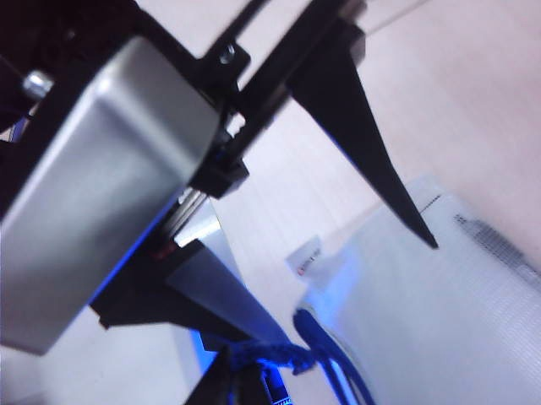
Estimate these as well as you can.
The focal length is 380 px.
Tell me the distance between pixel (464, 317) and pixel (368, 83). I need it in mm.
The distance is about 245 mm.
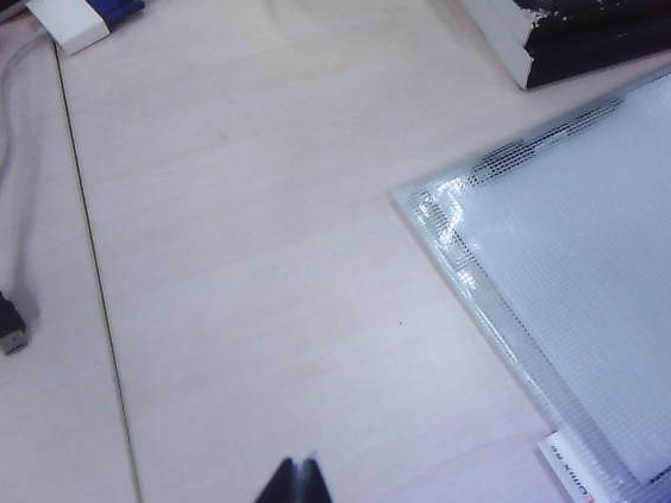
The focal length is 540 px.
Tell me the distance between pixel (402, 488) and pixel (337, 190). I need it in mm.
The distance is about 186 mm.
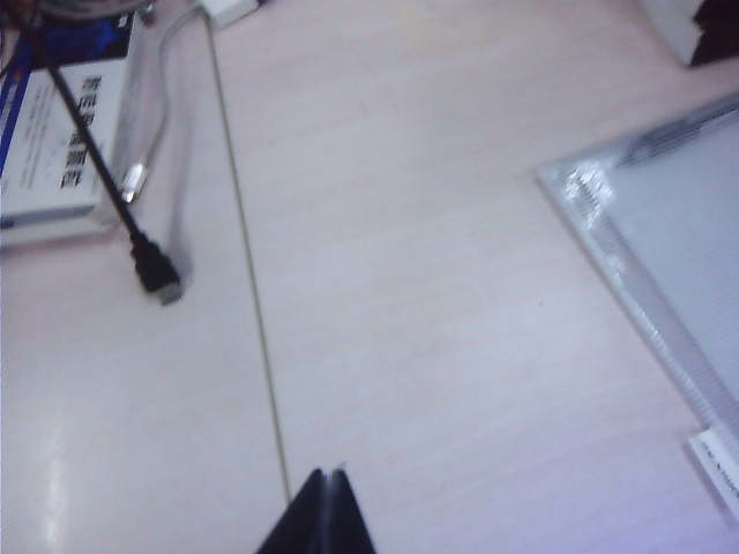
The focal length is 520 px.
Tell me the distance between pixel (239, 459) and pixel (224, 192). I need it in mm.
The distance is about 173 mm.
